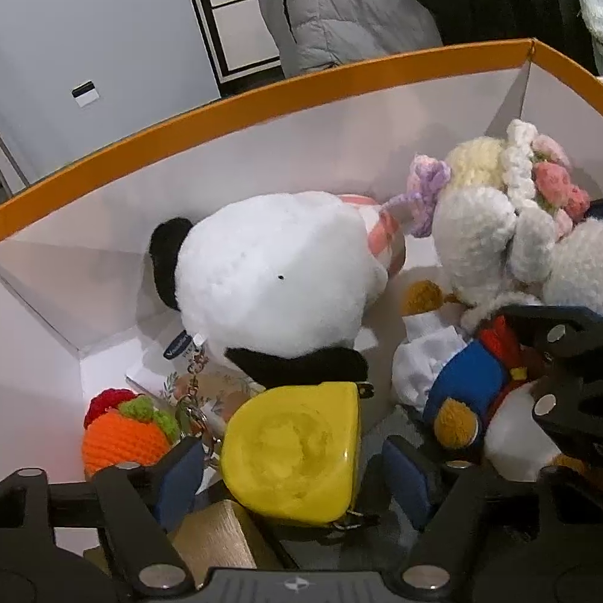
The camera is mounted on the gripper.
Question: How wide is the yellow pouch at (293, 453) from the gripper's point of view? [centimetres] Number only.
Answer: 5

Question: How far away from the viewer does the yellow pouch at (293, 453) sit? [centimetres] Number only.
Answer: 15

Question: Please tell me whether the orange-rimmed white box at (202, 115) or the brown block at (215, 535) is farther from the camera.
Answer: orange-rimmed white box

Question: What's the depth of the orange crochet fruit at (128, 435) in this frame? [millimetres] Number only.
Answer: 184

